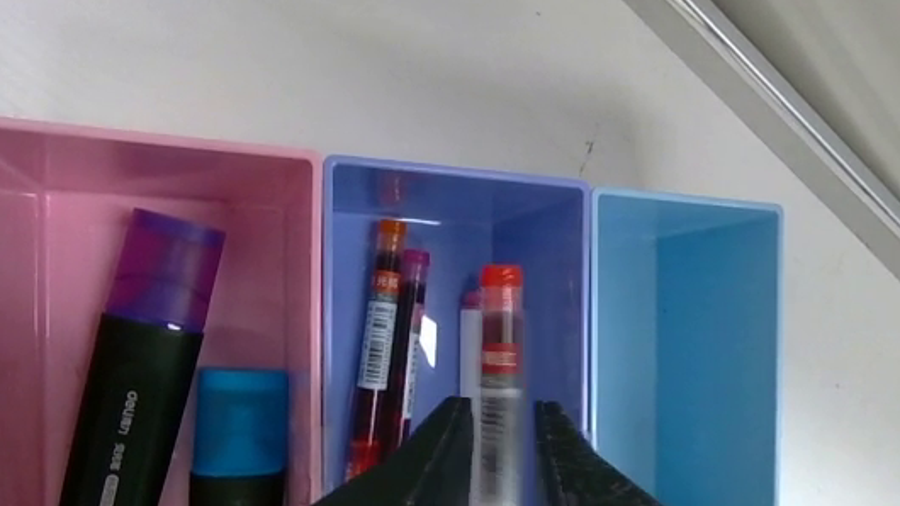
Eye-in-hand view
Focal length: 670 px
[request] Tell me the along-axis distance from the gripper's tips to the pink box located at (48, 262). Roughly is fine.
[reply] Approximately 6 cm.
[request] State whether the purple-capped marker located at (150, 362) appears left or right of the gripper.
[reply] Left.
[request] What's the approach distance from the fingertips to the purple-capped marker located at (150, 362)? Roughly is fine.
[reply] Approximately 3 cm.
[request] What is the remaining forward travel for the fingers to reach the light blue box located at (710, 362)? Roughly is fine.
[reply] Approximately 7 cm.
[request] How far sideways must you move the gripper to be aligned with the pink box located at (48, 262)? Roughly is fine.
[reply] 14 cm left.
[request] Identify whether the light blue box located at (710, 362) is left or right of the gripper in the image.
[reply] Right.
